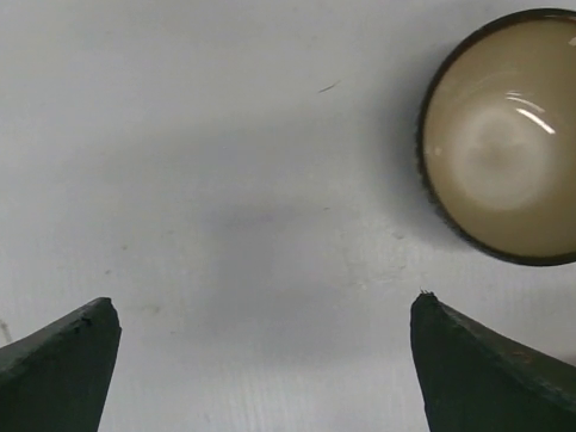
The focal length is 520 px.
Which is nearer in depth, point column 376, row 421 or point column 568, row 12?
Point column 568, row 12.
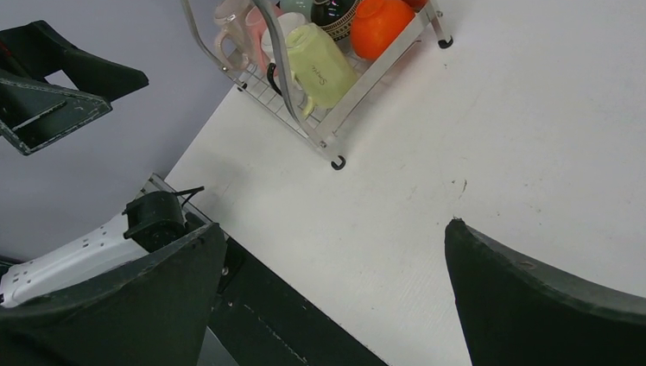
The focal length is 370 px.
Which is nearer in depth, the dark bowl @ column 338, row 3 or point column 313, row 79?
Point column 313, row 79.
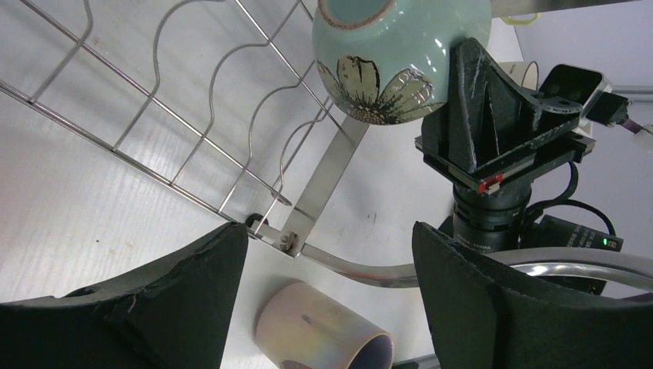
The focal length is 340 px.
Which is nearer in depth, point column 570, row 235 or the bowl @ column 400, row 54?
The bowl @ column 400, row 54.
